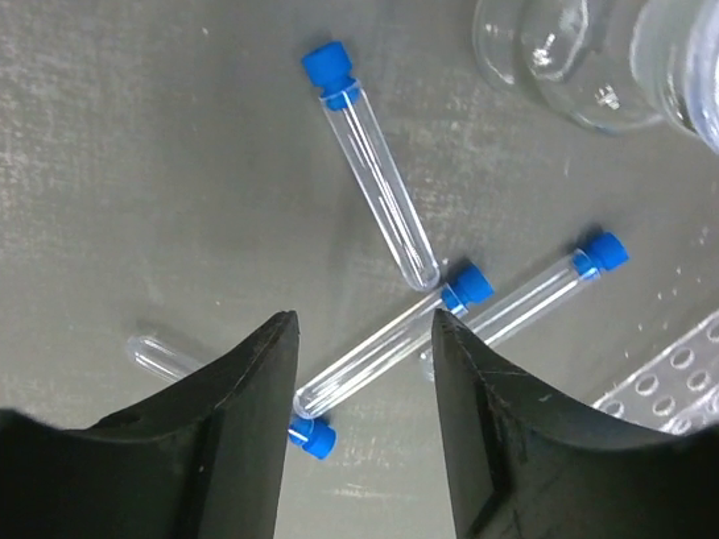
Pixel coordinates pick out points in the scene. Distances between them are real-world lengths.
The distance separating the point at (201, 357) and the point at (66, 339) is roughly five centimetres.
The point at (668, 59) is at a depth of eight centimetres.
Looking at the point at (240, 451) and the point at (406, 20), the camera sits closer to the point at (240, 451).
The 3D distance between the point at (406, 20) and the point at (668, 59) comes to nine centimetres.
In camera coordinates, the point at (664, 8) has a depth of nine centimetres.
